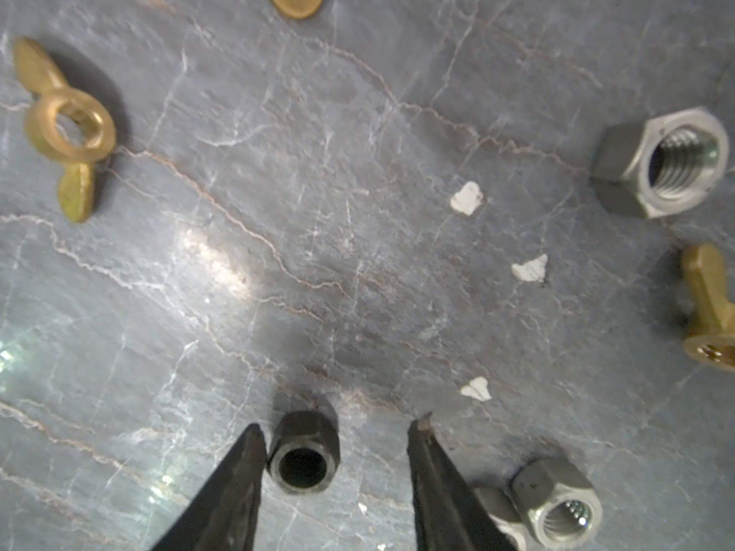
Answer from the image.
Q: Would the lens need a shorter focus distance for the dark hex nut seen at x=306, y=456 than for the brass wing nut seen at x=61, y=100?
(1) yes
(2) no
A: 2
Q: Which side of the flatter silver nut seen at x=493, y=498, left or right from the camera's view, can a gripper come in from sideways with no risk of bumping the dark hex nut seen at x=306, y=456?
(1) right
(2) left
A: 1
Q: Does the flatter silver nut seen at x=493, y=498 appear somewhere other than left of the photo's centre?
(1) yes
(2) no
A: 1
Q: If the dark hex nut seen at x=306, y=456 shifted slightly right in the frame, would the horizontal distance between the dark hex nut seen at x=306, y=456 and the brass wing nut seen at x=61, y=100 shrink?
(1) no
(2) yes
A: 1
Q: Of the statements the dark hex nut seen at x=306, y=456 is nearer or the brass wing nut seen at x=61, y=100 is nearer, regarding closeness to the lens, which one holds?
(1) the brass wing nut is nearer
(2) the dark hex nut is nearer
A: 1
